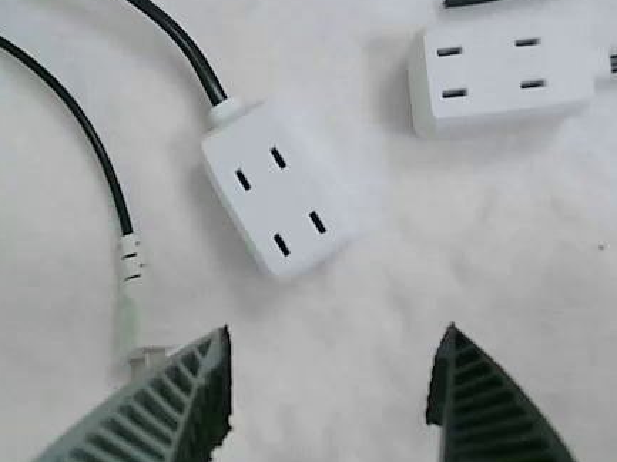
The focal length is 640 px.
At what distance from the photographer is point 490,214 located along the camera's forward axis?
202mm

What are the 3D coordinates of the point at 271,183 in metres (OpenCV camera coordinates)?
(-0.011, -0.014, 0.183)

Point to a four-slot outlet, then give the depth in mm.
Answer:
[281, 187], 183 mm

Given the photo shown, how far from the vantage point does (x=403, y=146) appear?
0.204m

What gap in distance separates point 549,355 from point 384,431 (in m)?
0.055

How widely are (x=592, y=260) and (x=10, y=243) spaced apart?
18.2 cm

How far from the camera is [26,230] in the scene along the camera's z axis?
20.4 centimetres

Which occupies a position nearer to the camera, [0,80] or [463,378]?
[463,378]

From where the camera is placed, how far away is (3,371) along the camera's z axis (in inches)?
7.94

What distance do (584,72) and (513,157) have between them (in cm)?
3.1

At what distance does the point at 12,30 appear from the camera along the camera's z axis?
0.683 feet

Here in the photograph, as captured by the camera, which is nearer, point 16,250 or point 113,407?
point 113,407

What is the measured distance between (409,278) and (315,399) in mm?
47

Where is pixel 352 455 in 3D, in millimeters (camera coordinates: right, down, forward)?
(13, 69, 199)

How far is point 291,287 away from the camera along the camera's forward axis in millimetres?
202

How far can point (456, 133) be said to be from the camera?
0.197 meters

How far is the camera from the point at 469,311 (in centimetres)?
20.0

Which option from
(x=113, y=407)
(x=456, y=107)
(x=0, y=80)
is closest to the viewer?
(x=113, y=407)
